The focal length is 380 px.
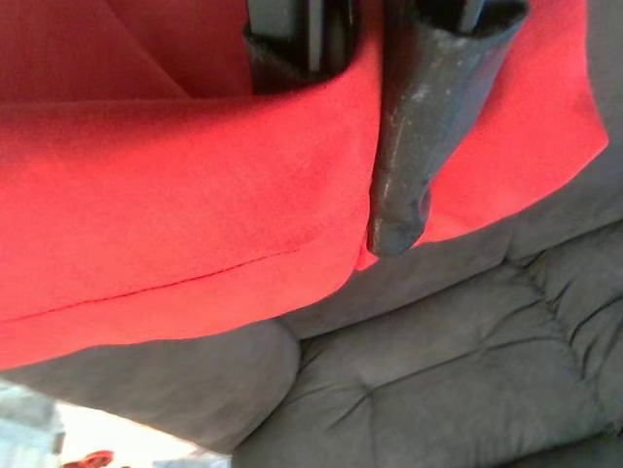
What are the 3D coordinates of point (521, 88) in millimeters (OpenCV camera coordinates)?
(42, -30, 77)

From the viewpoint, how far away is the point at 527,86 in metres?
0.077

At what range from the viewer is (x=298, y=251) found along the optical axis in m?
0.072

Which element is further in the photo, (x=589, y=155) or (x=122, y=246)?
(x=589, y=155)

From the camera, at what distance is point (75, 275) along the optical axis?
0.216 ft

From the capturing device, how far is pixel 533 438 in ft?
2.202

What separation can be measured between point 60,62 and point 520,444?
0.828m

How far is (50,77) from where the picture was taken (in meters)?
0.081

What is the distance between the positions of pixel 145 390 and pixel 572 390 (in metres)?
0.724

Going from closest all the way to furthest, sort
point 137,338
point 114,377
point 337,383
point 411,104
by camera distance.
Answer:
point 411,104 → point 137,338 → point 114,377 → point 337,383

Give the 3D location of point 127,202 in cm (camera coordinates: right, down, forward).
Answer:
(-2.8, -0.5, 5.8)

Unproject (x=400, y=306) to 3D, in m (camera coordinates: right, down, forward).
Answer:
(0.174, 0.138, 0.775)

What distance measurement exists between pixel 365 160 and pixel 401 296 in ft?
2.314

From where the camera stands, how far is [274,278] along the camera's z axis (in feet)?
0.262

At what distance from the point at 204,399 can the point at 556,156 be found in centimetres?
62.5

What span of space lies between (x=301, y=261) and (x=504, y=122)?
5.3 cm

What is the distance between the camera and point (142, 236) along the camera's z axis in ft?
0.201

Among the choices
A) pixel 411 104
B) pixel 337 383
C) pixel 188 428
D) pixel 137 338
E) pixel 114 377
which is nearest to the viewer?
pixel 411 104

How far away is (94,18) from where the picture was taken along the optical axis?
84mm

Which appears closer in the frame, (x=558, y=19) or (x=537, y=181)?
(x=558, y=19)

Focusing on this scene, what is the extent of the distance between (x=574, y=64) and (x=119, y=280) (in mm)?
98

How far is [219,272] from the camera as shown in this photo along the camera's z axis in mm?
72

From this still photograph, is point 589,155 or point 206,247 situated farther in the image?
point 589,155
